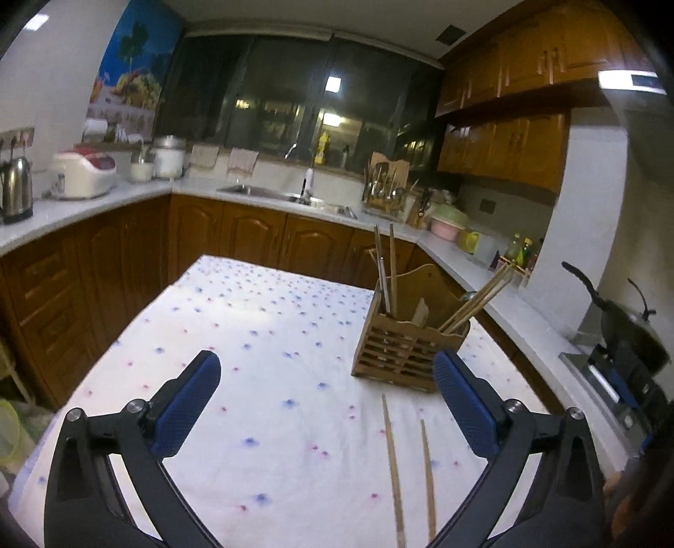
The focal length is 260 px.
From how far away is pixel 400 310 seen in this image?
0.388 m

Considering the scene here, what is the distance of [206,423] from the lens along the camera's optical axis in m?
0.238

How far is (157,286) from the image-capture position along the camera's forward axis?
132.4 centimetres

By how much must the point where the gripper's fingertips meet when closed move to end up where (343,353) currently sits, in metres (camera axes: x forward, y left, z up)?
(0.295, -0.033, -0.093)

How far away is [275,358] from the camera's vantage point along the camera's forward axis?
1.228ft

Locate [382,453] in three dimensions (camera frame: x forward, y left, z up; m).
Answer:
(0.254, -0.070, -0.212)

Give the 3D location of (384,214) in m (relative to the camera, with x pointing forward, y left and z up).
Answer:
(1.677, -0.399, 0.419)

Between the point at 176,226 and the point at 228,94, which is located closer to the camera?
the point at 176,226

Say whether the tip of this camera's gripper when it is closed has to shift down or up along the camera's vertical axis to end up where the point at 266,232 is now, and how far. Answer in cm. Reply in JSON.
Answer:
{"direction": "up", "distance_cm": 27.2}

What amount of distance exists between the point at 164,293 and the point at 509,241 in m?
1.617

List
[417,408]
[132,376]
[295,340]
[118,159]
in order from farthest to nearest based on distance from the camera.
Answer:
1. [118,159]
2. [295,340]
3. [417,408]
4. [132,376]

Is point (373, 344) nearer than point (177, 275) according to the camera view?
Yes

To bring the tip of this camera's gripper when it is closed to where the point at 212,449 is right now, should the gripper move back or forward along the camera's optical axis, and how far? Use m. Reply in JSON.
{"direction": "forward", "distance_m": 0.080}

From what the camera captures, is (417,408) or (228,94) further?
(228,94)

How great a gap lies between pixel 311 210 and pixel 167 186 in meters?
0.860

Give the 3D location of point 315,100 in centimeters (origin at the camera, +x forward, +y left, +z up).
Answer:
(166.7, 7.2, 135.4)

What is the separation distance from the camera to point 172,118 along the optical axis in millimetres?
1635

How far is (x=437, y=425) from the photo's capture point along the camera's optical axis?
0.995 ft

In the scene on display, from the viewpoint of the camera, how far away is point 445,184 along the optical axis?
1.885 m

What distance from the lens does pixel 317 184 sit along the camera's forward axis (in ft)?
5.669

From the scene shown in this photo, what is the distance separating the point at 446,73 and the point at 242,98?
1.634 metres

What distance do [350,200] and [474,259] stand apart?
0.940 meters

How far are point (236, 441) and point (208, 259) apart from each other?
0.490m

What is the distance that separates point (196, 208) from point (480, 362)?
142.9 centimetres

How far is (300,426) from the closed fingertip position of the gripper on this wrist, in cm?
20.4

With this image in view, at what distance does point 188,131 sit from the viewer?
1.706 metres

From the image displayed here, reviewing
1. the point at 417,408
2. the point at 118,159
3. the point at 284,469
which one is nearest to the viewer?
the point at 284,469
